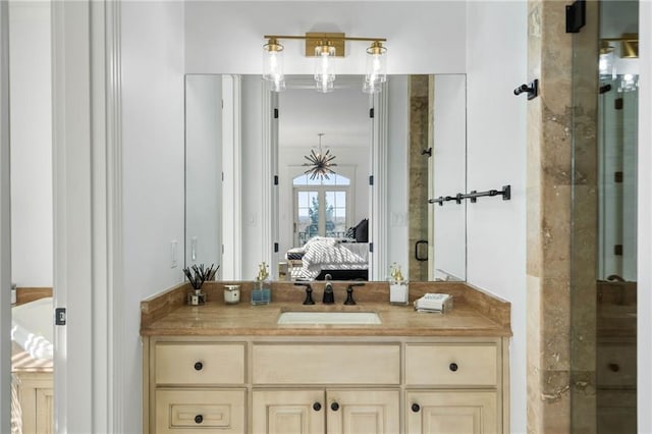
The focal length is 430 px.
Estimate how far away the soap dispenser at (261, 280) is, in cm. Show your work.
Edges: (261, 262), (261, 304)
True size ≈ 21.8 cm
Size in the image = 304 - 262 = 42 px
Depth = focal length · true size / size in the image = 430 · 21.8 / 42 = 223.2 cm
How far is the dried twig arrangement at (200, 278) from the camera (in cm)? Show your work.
Edges: (182, 270), (218, 270)
True size ≈ 18.3 cm
Size in the image = 218 - 182 = 36 px
Depth = focal length · true size / size in the image = 430 · 18.3 / 36 = 218.6 cm
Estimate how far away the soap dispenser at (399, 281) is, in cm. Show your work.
Edges: (397, 264), (397, 304)
True size ≈ 20.1 cm
Size in the image = 304 - 264 = 40 px
Depth = focal length · true size / size in the image = 430 · 20.1 / 40 = 216.1 cm
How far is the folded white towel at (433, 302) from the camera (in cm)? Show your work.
Edges: (414, 302), (452, 303)
True size ≈ 17.7 cm
Size in the image = √((452 - 414)² + (303 - 302)²) = 38 px
Depth = focal length · true size / size in the image = 430 · 17.7 / 38 = 200.3 cm
